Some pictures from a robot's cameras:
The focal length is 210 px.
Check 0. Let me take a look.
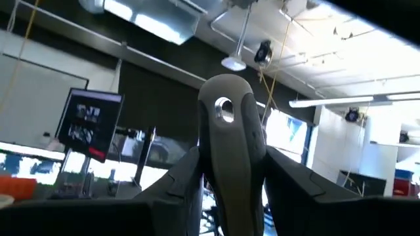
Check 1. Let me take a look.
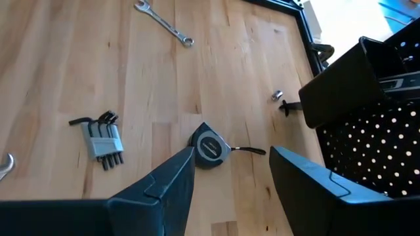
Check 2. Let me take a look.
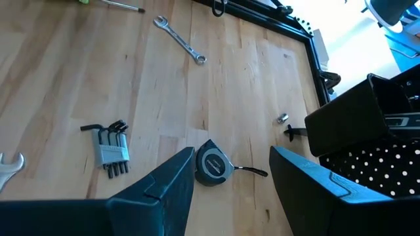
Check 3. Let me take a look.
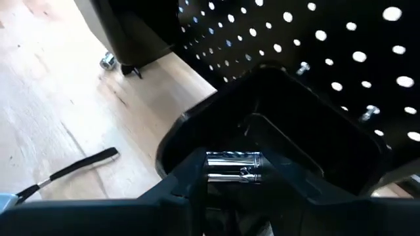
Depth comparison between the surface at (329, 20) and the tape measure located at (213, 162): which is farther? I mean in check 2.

the surface at (329, 20)

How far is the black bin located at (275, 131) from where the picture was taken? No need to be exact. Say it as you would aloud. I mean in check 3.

nineteen centimetres

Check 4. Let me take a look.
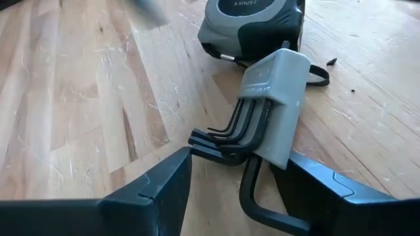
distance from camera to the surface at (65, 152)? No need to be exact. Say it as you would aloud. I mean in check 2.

twenty-nine centimetres

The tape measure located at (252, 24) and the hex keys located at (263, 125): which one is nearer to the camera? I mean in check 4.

the hex keys

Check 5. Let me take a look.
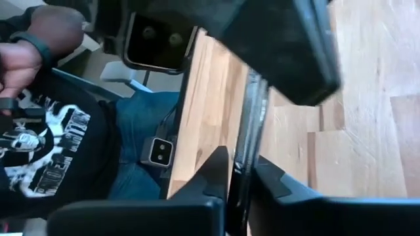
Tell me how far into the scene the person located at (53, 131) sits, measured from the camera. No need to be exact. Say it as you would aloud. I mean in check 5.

fifty-seven centimetres

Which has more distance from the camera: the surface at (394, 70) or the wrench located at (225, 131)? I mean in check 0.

the surface at (394, 70)

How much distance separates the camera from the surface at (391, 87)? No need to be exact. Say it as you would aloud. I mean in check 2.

thirty-one centimetres

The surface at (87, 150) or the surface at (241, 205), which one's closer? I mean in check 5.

the surface at (241, 205)

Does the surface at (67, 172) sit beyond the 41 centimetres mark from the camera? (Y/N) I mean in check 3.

N

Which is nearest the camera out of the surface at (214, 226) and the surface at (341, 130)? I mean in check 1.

the surface at (214, 226)

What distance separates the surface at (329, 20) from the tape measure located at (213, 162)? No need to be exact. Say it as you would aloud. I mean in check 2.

one hundred centimetres

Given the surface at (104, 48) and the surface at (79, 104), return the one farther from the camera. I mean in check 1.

the surface at (104, 48)

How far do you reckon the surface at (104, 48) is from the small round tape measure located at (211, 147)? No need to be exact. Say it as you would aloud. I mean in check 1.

twenty-five centimetres

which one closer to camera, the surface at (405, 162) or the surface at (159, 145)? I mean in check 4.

the surface at (405, 162)

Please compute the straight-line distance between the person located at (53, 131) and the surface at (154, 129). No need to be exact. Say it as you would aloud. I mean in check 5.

twenty-eight centimetres

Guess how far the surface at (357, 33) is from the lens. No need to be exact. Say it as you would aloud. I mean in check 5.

twenty-seven centimetres

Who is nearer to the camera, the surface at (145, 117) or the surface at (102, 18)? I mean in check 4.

the surface at (145, 117)

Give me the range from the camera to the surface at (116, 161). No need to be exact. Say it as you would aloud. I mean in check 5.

seventy-two centimetres

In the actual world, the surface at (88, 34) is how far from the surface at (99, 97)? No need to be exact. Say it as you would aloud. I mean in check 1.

twelve centimetres

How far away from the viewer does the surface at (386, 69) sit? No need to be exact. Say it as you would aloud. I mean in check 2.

one hundred three centimetres

